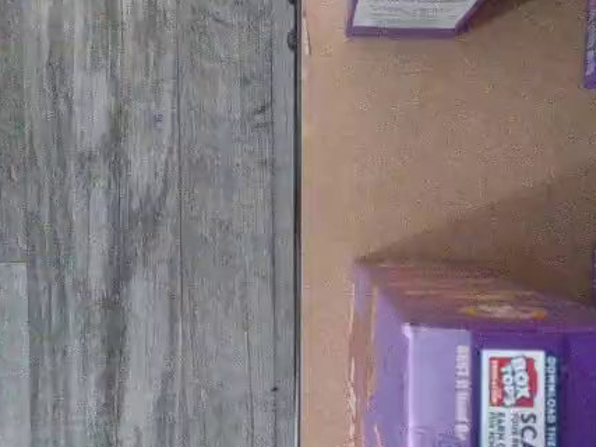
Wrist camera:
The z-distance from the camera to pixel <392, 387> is 18.8 centimeters.
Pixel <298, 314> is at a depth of 37.3 centimeters.
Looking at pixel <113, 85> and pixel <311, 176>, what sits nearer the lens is pixel <311, 176>.
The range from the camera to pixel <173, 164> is 43.5 centimeters.
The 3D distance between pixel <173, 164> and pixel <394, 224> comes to 13.0 centimeters.
